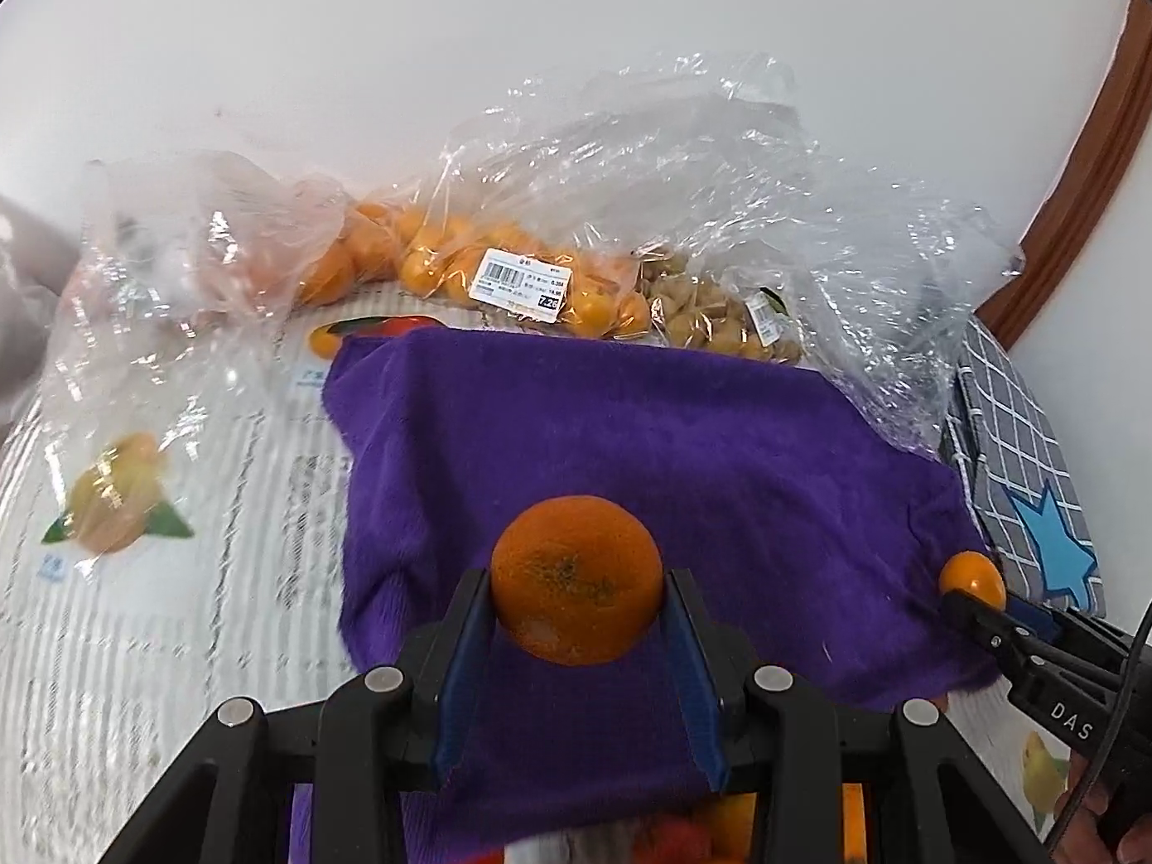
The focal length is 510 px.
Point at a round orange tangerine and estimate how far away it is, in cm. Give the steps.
Pixel: (577, 579)
Edge pixels: (491, 581), (662, 581)
Size in pixels = 662 − 491 = 171 px
Real size ≈ 3.8 cm
Depth = focal length × real size / size in pixels = 510 × 3.8 / 171 = 11.3 cm
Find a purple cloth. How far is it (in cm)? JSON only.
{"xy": [668, 451], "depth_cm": 26.7}
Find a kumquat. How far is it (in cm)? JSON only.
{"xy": [972, 579], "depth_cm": 18.0}
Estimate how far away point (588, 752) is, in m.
0.16
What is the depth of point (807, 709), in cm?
6.7
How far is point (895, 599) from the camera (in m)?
0.24
